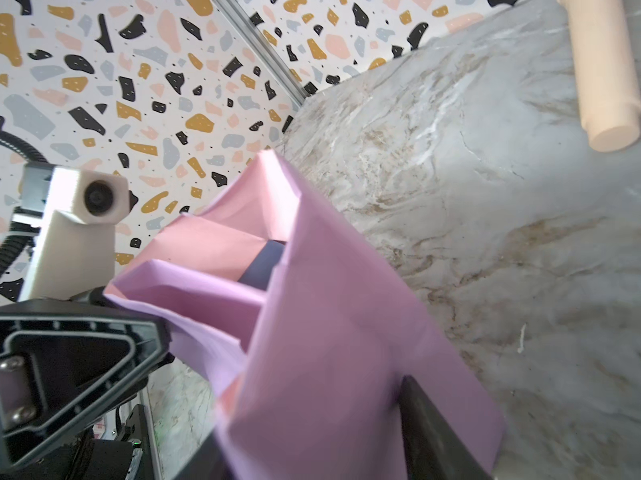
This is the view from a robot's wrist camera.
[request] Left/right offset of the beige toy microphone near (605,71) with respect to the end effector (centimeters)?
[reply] 20.6 centimeters right
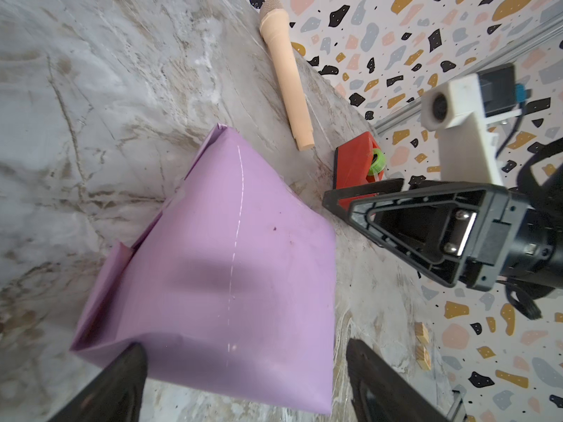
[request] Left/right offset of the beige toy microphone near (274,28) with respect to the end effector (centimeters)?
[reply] 4.8 centimeters right
